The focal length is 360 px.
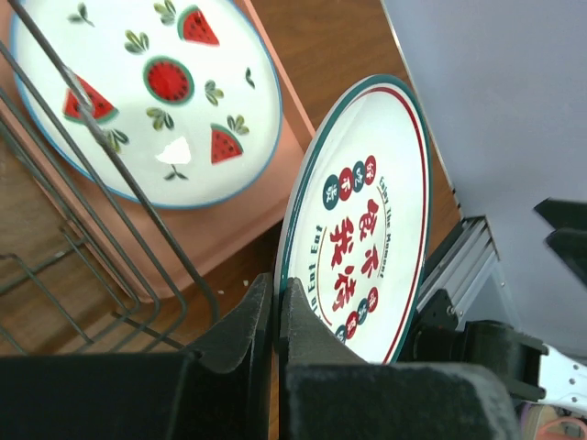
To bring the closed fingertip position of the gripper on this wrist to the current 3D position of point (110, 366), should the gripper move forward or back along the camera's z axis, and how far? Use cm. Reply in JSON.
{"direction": "back", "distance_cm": 11.6}

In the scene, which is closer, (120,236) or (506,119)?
(120,236)

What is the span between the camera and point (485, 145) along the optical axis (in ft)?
1.957

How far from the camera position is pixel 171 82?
294mm

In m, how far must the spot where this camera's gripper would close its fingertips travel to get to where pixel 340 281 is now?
0.073

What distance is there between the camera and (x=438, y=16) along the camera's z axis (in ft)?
1.797

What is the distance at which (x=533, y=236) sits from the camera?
0.621 m

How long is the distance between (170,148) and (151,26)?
101mm

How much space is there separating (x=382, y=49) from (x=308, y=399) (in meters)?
0.575

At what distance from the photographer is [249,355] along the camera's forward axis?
7.2 cm

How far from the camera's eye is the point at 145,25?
28.4 centimetres

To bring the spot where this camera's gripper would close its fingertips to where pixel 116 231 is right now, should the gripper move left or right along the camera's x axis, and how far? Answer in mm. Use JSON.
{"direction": "left", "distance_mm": 127}

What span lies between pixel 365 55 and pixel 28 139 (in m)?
0.421

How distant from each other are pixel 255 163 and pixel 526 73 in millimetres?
443

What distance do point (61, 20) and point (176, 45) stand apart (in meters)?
0.082

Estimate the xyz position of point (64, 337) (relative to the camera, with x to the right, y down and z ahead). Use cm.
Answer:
(-16.9, 8.3, 25.5)

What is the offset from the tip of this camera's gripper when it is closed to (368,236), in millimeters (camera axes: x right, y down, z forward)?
(53, -15, 87)

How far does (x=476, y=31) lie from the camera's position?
20.67 inches

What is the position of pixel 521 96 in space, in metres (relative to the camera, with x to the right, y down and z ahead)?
(0.332, -0.189, 0.528)

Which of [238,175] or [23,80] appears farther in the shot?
[238,175]

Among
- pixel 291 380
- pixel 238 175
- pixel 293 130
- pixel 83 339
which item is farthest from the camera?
pixel 293 130

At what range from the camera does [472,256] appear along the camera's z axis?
626mm

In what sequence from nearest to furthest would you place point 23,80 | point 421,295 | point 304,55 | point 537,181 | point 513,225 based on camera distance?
1. point 23,80
2. point 304,55
3. point 421,295
4. point 537,181
5. point 513,225

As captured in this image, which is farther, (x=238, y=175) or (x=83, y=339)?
(x=238, y=175)

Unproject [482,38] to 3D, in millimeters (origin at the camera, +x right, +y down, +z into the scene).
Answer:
(272, -273, 524)

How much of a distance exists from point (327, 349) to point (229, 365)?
0.022 meters

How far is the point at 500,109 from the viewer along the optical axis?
1.821 feet
